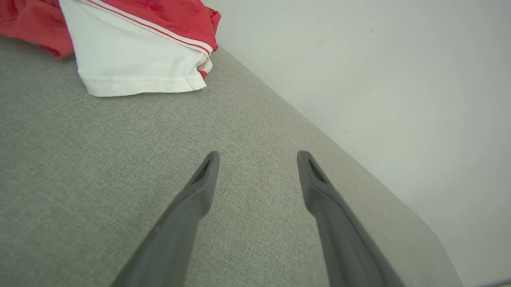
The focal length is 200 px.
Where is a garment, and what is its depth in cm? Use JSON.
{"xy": [142, 54], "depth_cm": 18.8}
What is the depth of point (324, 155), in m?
0.341
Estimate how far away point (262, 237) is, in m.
0.175
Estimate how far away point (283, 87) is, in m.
0.588
